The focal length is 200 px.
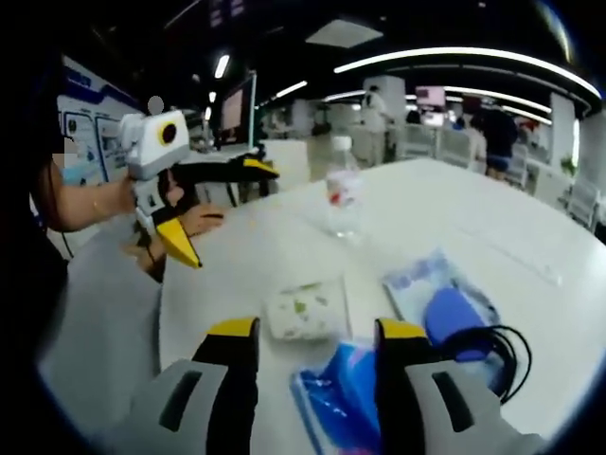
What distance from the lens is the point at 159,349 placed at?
18.0 centimetres

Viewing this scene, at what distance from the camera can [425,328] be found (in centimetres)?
18.1

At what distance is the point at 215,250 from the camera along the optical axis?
0.376 metres

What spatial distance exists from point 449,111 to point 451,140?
1099 millimetres

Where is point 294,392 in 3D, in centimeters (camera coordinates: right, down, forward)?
(-1.7, 15.2, 14.5)

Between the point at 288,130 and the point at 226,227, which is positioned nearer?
the point at 226,227

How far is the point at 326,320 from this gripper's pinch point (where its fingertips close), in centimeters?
4.5

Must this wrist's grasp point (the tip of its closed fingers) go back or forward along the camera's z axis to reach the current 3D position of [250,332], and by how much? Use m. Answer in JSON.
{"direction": "back", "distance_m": 0.041}

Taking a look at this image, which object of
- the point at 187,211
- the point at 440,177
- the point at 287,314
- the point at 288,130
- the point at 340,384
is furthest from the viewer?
the point at 288,130

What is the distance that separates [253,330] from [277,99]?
18.973 feet

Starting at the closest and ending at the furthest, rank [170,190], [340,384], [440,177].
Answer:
1. [340,384]
2. [170,190]
3. [440,177]

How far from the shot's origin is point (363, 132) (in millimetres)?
3517

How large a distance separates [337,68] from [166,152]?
5.391m

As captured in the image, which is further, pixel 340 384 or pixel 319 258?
pixel 319 258

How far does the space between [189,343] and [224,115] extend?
808 mm

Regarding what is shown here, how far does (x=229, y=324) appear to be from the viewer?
90mm

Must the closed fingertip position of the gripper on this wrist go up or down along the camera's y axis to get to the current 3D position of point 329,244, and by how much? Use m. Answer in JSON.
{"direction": "up", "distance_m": 0.033}

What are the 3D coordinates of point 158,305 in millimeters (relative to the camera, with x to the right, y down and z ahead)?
(-265, 127, 255)

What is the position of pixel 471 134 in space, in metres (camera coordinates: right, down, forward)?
(1.823, -1.122, 1.575)

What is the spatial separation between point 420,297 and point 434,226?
0.205m

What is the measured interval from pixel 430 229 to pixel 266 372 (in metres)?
0.368

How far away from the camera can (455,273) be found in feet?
0.731

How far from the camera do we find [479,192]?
48.5 centimetres

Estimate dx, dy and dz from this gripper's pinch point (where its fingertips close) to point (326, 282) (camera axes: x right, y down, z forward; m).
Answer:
(0.002, -0.005, 0.068)

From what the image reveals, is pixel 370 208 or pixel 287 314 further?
pixel 370 208

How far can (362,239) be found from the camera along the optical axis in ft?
1.164

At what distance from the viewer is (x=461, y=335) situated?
0.149 m
